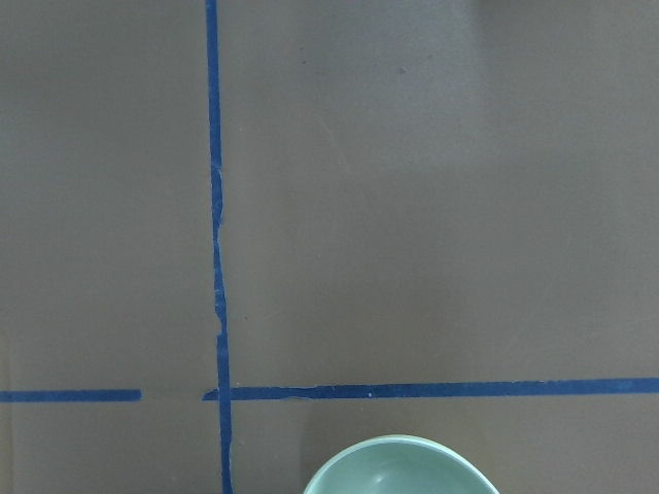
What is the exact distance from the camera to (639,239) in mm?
317

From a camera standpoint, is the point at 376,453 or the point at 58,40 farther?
the point at 58,40

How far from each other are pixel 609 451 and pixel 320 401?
19.6 cm

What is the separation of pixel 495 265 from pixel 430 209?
0.06 metres

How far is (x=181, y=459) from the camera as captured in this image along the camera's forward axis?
1.228 feet

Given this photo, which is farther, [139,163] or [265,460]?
[139,163]

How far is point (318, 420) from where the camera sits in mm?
354

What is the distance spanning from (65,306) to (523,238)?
374 mm

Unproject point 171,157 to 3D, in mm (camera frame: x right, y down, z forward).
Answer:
(-132, -73, 395)

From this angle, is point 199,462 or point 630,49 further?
point 199,462

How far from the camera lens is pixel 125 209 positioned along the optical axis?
40.1 cm

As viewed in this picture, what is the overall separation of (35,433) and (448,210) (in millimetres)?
389

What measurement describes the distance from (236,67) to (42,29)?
19.9 cm

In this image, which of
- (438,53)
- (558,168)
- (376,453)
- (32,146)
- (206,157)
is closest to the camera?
(376,453)

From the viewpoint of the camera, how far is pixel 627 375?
31.3 centimetres

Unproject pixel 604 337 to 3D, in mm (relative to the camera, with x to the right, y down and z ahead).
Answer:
(183, 61, 317)

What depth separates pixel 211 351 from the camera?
375mm

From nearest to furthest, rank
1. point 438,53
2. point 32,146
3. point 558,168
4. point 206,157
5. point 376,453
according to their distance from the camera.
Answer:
point 376,453, point 558,168, point 438,53, point 206,157, point 32,146

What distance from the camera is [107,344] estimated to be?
395 millimetres

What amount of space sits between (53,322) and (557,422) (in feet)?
1.33

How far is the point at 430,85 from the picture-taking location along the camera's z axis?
1.161ft

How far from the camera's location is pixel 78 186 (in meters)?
0.41

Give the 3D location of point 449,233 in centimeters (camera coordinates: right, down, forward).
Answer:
(8.6, -0.9, 34.4)
